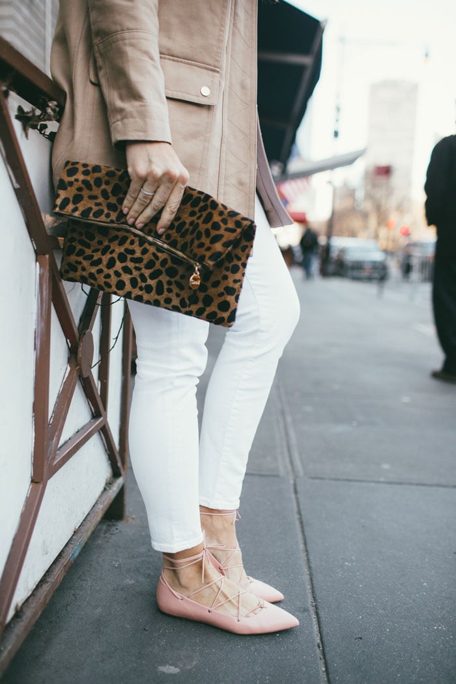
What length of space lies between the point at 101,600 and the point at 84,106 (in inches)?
47.2

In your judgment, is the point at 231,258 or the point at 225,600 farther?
the point at 225,600

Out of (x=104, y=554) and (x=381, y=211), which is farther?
(x=381, y=211)

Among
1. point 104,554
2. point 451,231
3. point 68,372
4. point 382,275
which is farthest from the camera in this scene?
point 382,275

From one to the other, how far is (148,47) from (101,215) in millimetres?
351

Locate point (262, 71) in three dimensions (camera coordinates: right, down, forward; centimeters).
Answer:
(30, -237, 507)

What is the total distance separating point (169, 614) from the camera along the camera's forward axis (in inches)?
56.9

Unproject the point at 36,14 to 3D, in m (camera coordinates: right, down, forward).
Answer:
(-1.37, -2.34, 4.15)

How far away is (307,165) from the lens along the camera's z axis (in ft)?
39.7

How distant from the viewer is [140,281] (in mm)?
1177

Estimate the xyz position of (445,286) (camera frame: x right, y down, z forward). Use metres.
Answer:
(1.76, -0.45, 4.71)

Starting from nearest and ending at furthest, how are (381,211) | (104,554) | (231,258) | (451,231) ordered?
(231,258) → (104,554) → (451,231) → (381,211)

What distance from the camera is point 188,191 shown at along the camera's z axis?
1.20 meters

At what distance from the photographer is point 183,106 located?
49.2 inches

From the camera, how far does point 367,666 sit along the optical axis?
51.8 inches

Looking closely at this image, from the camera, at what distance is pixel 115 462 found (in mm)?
1826

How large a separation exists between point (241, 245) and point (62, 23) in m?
0.66

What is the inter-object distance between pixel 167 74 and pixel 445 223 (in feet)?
12.3

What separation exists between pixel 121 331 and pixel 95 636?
0.87m

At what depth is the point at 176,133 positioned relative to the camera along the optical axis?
4.08 feet

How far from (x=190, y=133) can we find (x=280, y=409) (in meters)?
2.53

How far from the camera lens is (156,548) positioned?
1408 millimetres
